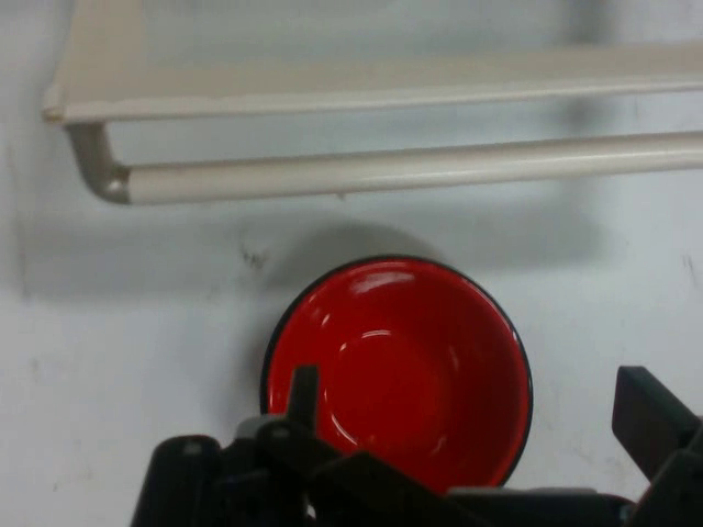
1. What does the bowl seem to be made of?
It seems to be made of enamel-coated metal.
2. What distance separates the surface at (12,45) from the camera? (in mm)
475
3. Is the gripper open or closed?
It is open.
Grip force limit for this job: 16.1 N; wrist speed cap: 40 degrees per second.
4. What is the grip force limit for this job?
16.1 N
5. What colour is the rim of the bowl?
The rim of the bowl is black.
6. In terms of distance to the camera, which is greater: the surface at (529,155) or the surface at (602,321)?
surface at (602,321)
7. Could you check if the empty red bowl at (395,368) is closer to the camera than 800 millimetres? Answer yes or no.
yes
